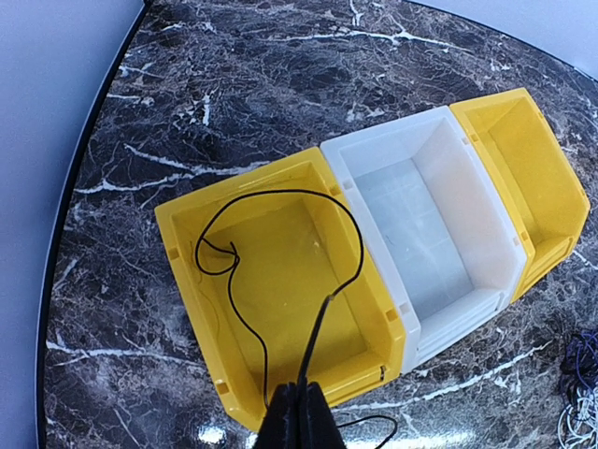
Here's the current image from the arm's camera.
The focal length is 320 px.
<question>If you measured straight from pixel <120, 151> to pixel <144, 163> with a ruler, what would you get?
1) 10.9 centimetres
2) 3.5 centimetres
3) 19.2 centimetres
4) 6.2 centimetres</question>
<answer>2) 3.5 centimetres</answer>
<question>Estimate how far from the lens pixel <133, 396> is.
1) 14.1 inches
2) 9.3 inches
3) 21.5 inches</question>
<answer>2) 9.3 inches</answer>
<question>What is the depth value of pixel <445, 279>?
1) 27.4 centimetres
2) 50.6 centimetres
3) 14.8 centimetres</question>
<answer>1) 27.4 centimetres</answer>
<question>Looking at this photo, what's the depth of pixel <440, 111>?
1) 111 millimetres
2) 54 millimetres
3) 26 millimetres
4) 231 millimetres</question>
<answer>4) 231 millimetres</answer>
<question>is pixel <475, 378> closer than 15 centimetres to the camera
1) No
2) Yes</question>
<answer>1) No</answer>
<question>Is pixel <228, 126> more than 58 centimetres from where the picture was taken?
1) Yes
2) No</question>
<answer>2) No</answer>
